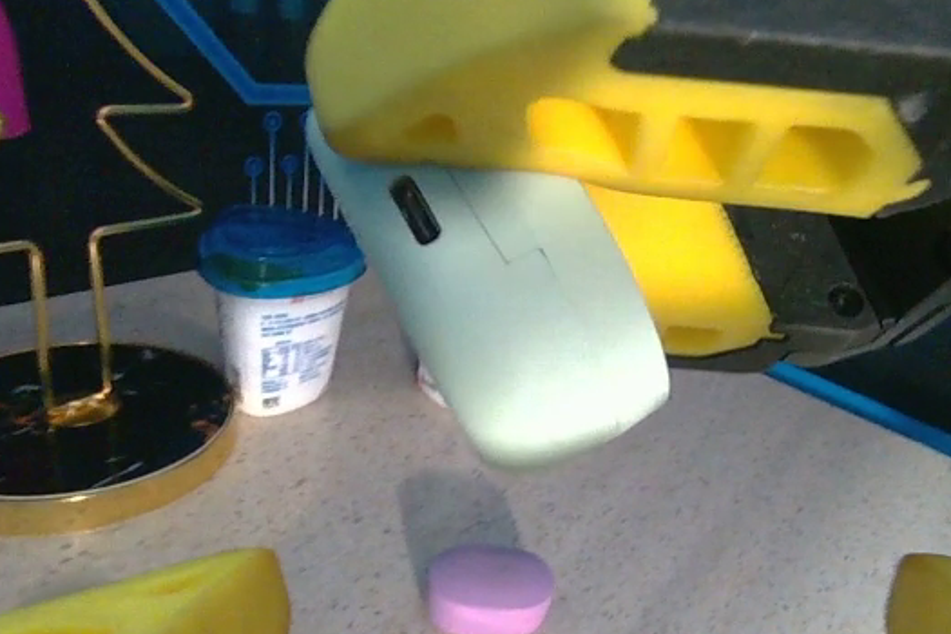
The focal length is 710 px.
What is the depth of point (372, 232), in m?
0.078
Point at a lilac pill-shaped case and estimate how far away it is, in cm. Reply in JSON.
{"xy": [489, 591], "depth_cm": 31.6}
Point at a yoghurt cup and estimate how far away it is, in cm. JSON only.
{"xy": [281, 308], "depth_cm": 40.1}
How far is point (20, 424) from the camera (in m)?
0.358
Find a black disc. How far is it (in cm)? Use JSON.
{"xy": [91, 433], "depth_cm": 36.2}
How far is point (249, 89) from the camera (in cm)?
58.4
